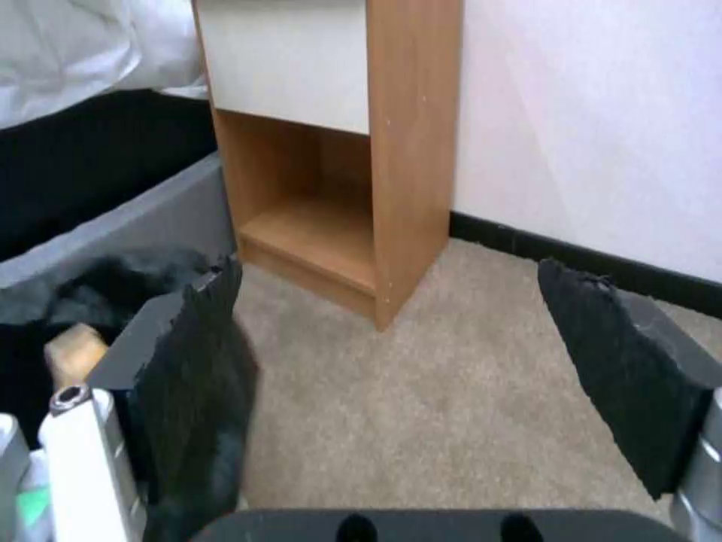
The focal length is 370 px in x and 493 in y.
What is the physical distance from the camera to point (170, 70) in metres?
0.679

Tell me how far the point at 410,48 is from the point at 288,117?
0.215m

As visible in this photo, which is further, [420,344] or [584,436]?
[420,344]

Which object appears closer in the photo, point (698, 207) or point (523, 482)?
point (523, 482)

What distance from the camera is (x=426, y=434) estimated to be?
52.5cm

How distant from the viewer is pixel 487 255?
83.5cm

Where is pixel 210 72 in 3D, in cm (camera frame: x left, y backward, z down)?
(27.9, -67.2, -27.9)

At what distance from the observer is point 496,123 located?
0.743 m

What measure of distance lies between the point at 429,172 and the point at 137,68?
530 mm

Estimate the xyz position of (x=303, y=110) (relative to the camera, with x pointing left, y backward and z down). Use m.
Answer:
(0.094, -0.586, -0.197)

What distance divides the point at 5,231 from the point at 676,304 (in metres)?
1.133

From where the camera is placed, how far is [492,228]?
0.832 metres

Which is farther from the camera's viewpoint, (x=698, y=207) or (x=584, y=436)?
(x=698, y=207)

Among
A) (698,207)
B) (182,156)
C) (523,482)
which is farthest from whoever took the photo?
(182,156)

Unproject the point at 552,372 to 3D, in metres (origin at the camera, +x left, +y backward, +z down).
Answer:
(-0.309, -0.590, 0.120)

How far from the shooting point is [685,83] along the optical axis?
0.561 meters

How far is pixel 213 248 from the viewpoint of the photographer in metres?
0.819

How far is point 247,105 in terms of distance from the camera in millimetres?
655

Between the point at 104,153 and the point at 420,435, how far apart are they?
0.636 metres

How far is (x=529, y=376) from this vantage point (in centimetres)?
58.8

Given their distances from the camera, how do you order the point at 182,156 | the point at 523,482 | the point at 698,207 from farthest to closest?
the point at 182,156 > the point at 698,207 > the point at 523,482

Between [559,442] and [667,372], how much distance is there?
1.652 ft

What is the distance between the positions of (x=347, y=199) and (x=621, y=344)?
32.80 inches
